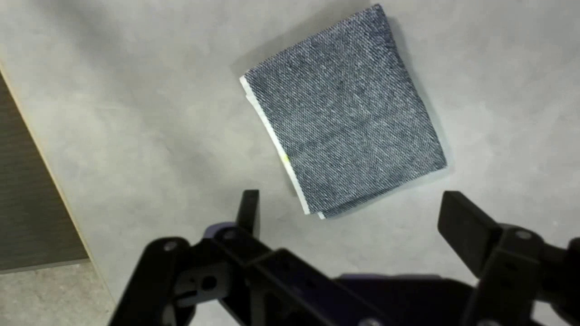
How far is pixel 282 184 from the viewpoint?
0.539 m

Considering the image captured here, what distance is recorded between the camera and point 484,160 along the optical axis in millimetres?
506

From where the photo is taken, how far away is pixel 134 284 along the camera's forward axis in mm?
90

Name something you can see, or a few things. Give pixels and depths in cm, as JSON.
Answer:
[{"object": "table", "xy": [149, 172], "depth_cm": 53.7}]

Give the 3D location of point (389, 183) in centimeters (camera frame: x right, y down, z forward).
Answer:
(14.6, 2.6, 48.5)

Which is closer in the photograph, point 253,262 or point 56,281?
point 253,262

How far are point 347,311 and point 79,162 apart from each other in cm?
58.0

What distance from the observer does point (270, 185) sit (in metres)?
0.541

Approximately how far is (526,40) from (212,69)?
42.8cm

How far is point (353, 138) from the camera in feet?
1.519

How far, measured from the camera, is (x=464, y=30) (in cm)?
44.3

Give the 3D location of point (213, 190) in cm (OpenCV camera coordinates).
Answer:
(-12.5, 4.2, 55.0)

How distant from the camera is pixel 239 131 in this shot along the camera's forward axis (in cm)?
50.8

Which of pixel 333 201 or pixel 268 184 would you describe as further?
pixel 268 184

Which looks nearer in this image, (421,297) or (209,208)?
(421,297)

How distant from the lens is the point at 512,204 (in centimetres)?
53.1

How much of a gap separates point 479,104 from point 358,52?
0.204m

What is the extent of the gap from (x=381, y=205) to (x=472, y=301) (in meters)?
0.480
